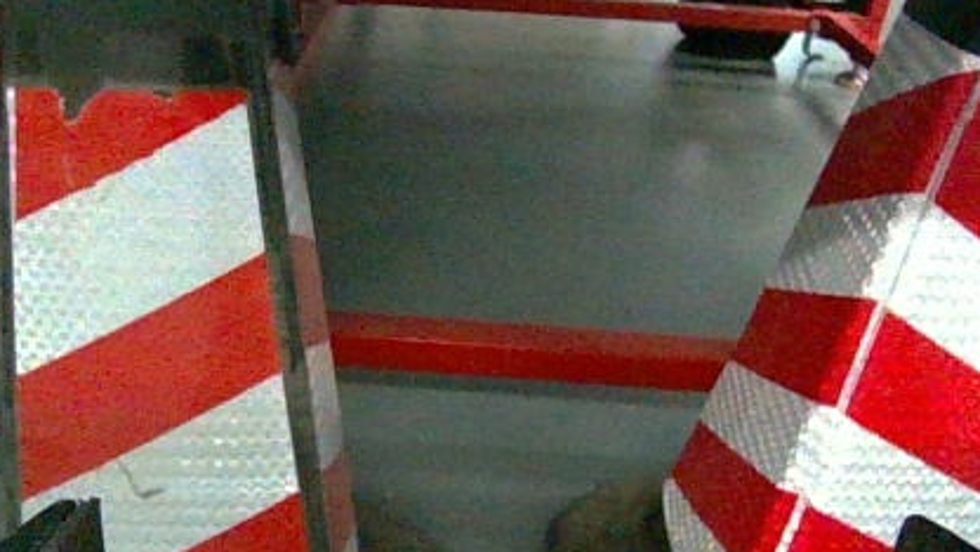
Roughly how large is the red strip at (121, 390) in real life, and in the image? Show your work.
True size ≈ 13.5 cm
Opposite edges: (20, 442), (273, 314)
Apparent size = sqrt((273 - 20)^2 + (442 - 314)^2) = 284 px
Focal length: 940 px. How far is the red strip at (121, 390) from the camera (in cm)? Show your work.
Distance from the camera = focal length * true size / apparent size = 940 * 13.5 / 284 = 44.7 cm
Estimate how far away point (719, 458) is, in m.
0.668
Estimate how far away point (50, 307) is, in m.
0.414
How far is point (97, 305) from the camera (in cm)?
41.5
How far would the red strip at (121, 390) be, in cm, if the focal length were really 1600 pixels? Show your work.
Distance from the camera = focal length * true size / apparent size = 1600 * 13.5 / 284 = 76.1 cm
